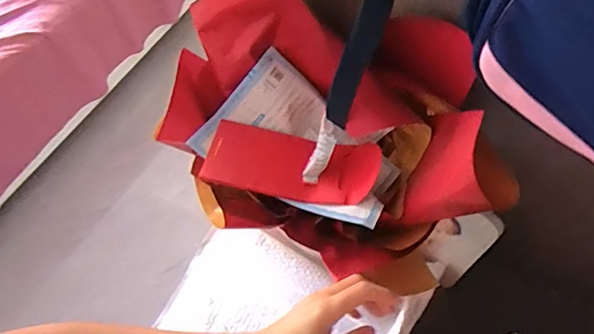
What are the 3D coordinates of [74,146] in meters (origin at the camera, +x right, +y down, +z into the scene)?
(-0.828, -0.075, 1.761)

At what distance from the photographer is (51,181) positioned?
1679 mm

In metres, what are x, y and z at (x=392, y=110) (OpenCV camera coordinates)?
(0.101, -0.060, 0.503)

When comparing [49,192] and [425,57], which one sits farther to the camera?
[49,192]

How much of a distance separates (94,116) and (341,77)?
163.6 cm

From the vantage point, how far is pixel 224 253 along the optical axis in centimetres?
80.1

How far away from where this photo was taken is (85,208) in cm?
168.0

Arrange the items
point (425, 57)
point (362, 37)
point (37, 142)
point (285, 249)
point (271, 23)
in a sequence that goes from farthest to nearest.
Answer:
point (37, 142), point (285, 249), point (271, 23), point (425, 57), point (362, 37)

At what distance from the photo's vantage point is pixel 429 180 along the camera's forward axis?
0.518m

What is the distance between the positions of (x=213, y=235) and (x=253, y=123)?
10.45 inches

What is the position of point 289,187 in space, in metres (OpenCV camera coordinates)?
(-0.009, 0.025, 0.578)

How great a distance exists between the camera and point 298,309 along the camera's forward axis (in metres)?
0.463

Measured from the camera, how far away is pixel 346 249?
569 millimetres

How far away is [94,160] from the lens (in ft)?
5.673

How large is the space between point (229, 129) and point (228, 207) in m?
0.103

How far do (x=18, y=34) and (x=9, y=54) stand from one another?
10.1 centimetres

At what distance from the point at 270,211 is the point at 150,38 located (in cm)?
152.4

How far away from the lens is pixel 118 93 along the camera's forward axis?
6.359ft

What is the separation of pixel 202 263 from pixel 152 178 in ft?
3.316

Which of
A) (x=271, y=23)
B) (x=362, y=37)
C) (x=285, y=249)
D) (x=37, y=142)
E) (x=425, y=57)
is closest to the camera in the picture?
(x=362, y=37)

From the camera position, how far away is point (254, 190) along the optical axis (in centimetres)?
57.7

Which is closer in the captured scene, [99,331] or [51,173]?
[99,331]

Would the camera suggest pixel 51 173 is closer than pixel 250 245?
No
